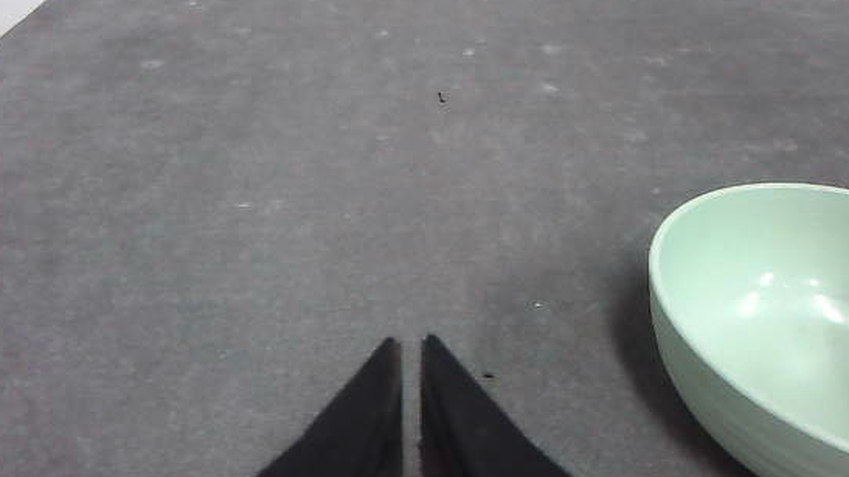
> In this picture, the green bowl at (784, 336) is left of the gripper or right?
Right
> Approach-axis distance from fingertips to the green bowl, please.
5.6 in
